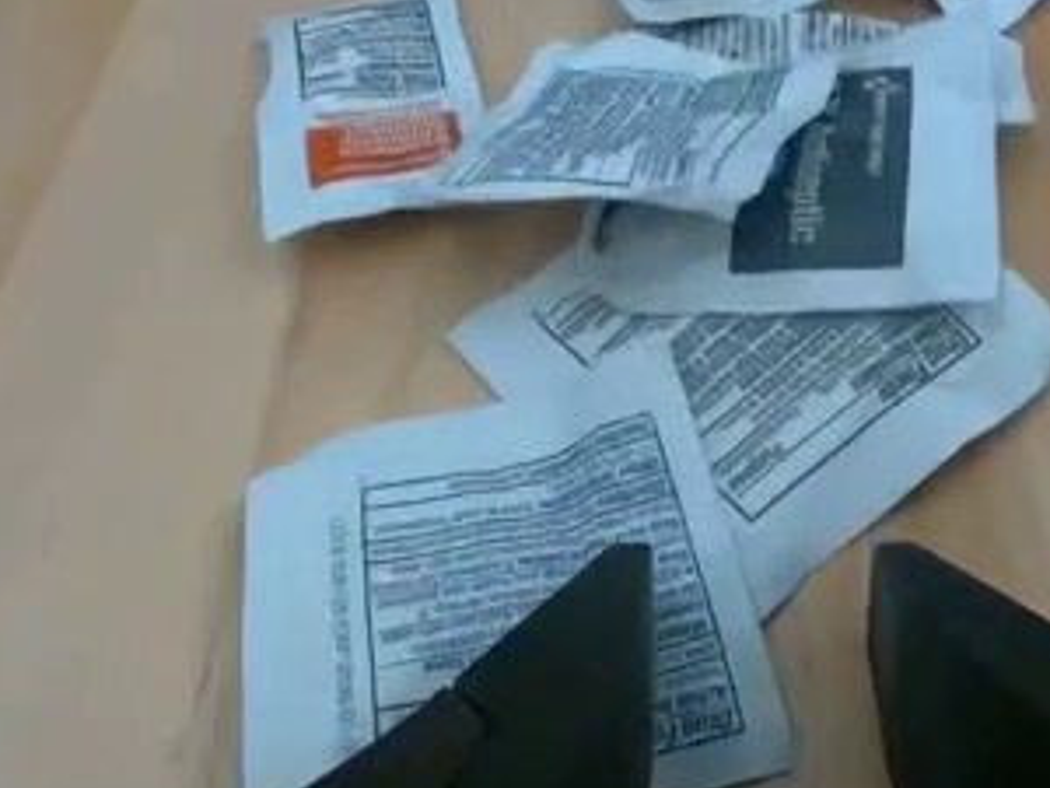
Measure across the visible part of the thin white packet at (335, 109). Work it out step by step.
True size: about 3.3 cm
Edges: (259, 130), (475, 72)
Size in the image = sqrt((475 - 259)^2 + (130 - 72)^2) = 224 px
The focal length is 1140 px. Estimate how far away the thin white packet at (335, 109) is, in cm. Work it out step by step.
Depth = focal length * true size / size in the image = 1140 * 3.3 / 224 = 16.8 cm
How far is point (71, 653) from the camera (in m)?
0.118
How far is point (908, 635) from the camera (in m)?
0.093
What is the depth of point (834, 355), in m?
0.125
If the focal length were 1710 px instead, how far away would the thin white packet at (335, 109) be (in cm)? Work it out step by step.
Depth = focal length * true size / size in the image = 1710 * 3.3 / 224 = 25.2 cm
